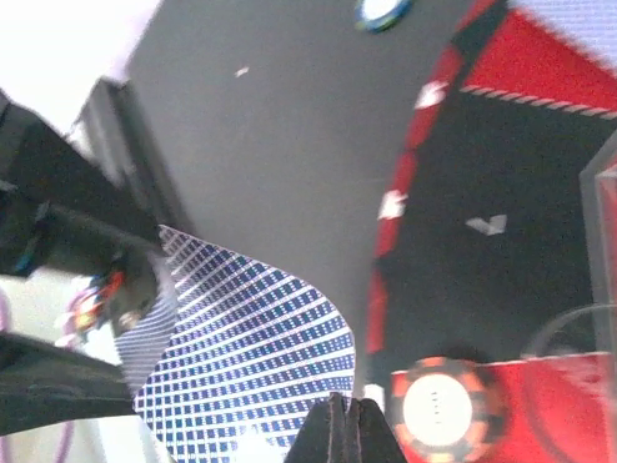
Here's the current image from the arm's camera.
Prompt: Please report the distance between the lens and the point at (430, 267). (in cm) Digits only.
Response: 22.2

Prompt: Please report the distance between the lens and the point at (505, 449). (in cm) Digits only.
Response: 17.5

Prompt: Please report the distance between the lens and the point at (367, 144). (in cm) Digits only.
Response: 27.5

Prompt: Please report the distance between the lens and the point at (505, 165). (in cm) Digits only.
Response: 20.9

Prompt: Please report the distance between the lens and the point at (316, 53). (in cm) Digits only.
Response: 33.4

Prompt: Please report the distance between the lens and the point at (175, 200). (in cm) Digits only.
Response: 42.3

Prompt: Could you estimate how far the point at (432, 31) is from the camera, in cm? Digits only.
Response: 26.5

